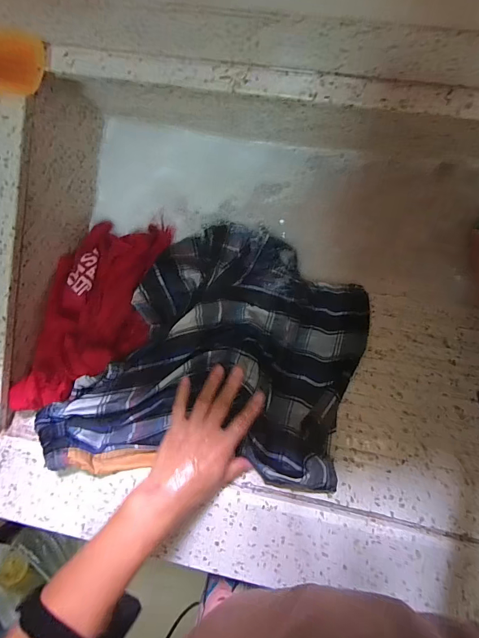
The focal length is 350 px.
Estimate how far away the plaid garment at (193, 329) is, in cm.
47.5
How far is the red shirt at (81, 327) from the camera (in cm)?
49.2
